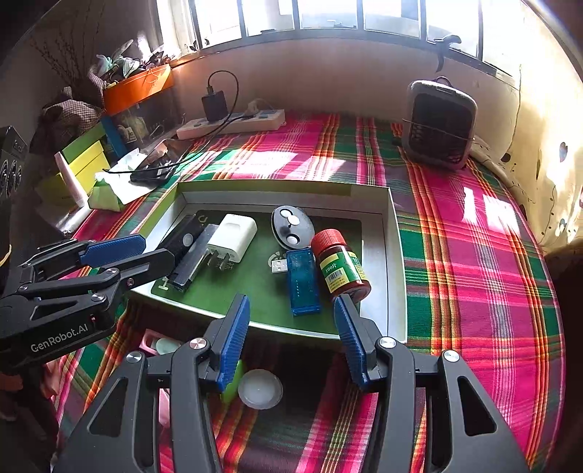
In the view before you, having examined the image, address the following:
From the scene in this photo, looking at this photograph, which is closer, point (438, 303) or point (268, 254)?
point (438, 303)

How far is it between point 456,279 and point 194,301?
0.781ft

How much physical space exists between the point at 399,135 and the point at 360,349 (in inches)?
17.30

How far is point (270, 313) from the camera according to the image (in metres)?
0.17

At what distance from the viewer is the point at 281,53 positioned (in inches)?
14.93

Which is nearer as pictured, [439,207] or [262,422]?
[262,422]

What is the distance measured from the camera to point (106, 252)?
0.423ft

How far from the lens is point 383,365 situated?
0.225 ft

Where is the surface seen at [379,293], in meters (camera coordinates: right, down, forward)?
(0.072, 0.040, 0.167)

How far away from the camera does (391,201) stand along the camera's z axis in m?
0.19

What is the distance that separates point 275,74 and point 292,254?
0.48 m

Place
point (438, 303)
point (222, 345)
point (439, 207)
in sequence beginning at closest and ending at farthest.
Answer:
1. point (222, 345)
2. point (438, 303)
3. point (439, 207)

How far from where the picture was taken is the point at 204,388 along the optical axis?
0.06 metres

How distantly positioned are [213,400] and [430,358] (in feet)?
0.46

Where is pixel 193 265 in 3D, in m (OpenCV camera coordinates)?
(-0.088, 0.020, 0.190)

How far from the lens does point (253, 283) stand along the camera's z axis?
185 millimetres

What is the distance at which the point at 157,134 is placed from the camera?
20.43 inches
